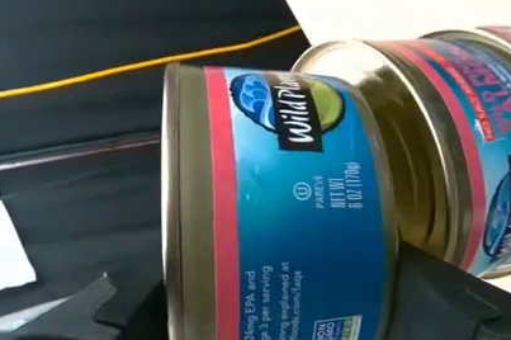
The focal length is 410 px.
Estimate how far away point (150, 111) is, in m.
1.60
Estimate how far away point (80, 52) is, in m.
1.50
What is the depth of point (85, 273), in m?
1.05
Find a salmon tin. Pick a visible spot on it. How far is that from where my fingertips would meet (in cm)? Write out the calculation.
Where the fingertips would meet: at (282, 241), depth ≈ 11.0 cm
Salmon tin: at (282, 239), depth ≈ 7.5 cm
Forward = object depth − fingertip depth = 7.5 − 11.0 = -3.5 cm
Right of the fingertips ≈ -0.3 cm
Down from the fingertips ≈ -0.6 cm
Straight-line distance = √(forward² + right² + down²) = √((-3.5)² + (-0.3)² + (-0.6)²) = 3.6 cm
